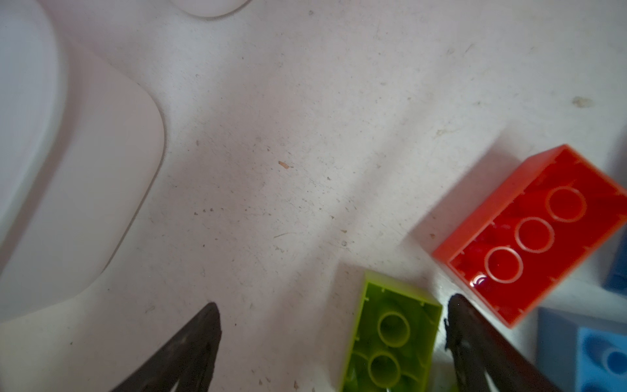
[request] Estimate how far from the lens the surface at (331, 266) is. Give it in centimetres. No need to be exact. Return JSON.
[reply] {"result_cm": 12}
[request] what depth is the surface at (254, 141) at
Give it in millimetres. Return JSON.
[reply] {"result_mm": 137}
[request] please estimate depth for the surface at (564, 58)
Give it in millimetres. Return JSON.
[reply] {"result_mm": 109}
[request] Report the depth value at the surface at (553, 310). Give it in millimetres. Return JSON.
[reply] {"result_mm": 98}
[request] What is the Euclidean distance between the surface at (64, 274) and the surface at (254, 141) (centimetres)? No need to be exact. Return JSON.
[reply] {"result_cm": 12}
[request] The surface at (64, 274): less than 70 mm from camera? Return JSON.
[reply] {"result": false}
